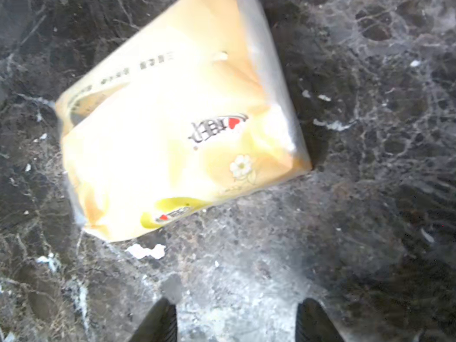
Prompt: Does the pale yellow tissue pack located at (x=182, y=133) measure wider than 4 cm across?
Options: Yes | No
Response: Yes

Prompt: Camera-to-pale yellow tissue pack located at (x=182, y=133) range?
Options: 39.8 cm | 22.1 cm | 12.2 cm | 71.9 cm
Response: 12.2 cm

